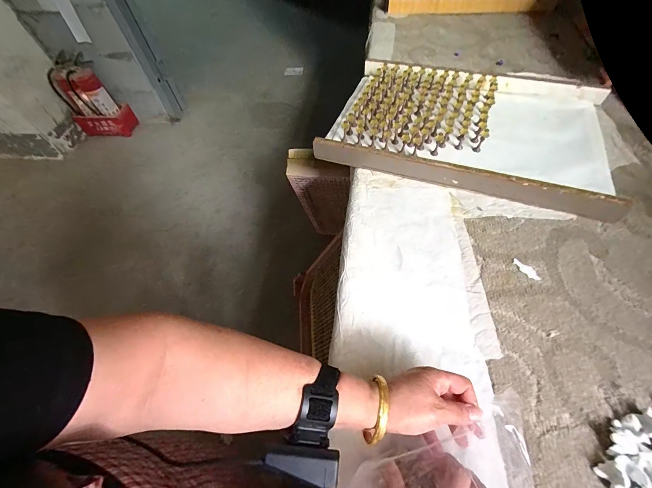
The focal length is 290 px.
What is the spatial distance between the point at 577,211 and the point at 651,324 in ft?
0.692

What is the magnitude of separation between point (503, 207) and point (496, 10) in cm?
95.2

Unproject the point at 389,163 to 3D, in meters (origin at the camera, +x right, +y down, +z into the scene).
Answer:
(0.135, -0.172, 0.626)

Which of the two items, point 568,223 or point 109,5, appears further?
point 109,5

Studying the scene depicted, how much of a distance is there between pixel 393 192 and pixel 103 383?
0.547 metres

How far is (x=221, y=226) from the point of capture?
163.7 centimetres

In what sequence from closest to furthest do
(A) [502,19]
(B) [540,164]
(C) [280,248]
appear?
1. (B) [540,164]
2. (A) [502,19]
3. (C) [280,248]

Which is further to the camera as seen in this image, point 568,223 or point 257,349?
point 568,223

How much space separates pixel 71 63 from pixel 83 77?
0.082m

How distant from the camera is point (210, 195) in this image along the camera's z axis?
1.768 metres

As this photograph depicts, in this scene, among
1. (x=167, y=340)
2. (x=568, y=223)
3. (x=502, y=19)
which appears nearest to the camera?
(x=167, y=340)

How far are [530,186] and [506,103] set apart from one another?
0.305 m

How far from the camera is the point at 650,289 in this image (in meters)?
0.464

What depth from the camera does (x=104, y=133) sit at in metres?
2.104

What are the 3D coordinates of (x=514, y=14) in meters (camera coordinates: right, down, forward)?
(0.677, -0.827, 1.054)

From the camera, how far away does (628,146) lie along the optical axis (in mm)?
636

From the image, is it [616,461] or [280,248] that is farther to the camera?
[280,248]

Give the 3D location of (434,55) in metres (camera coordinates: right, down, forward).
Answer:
(0.359, -0.628, 0.976)

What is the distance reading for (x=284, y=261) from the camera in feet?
5.028

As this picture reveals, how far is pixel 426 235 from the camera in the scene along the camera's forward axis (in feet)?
1.811

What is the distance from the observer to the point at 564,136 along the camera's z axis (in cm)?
65.6

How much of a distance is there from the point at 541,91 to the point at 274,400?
91.6 cm

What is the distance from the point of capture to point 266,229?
1.604 meters
